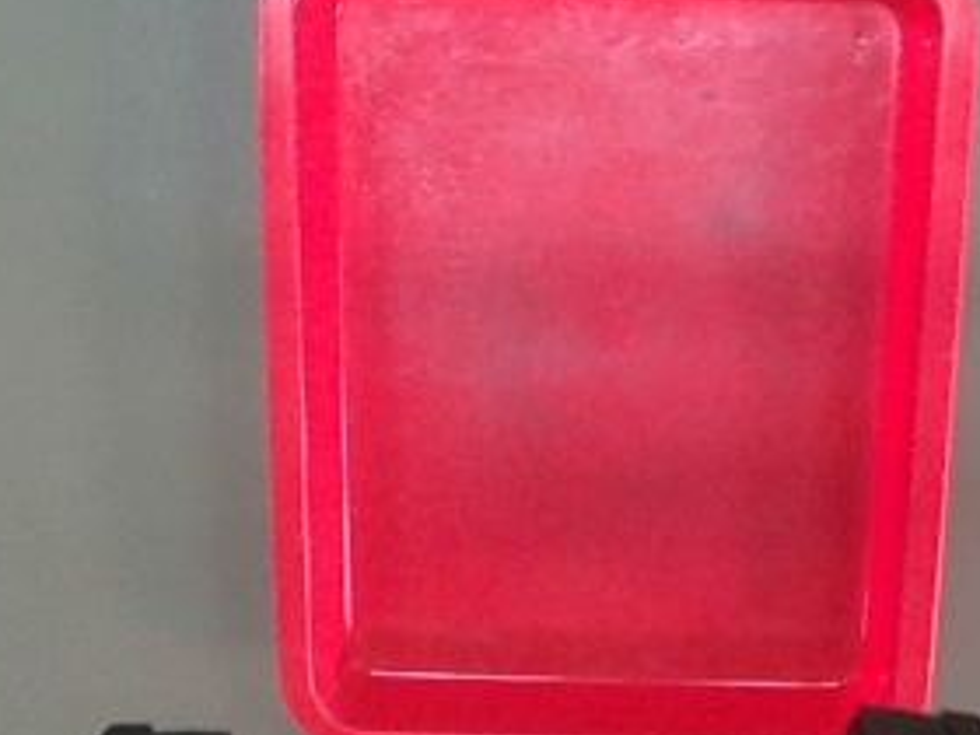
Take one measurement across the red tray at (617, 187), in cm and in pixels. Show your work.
True size: about 26.2 cm
Edge pixels: (271, 338), (953, 352)
Size in pixels = sqrt((953 - 271)^2 + (352 - 338)^2) = 682 px
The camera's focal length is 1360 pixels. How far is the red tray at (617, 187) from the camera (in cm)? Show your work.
Distance from the camera = focal length * true size / size in pixels = 1360 * 26.2 / 682 = 52.2 cm
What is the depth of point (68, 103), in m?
0.532
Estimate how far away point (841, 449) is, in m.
0.555
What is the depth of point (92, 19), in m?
0.525
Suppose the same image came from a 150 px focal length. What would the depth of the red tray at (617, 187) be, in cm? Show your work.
Distance from the camera = focal length * true size / size in pixels = 150 * 26.2 / 682 = 5.8 cm
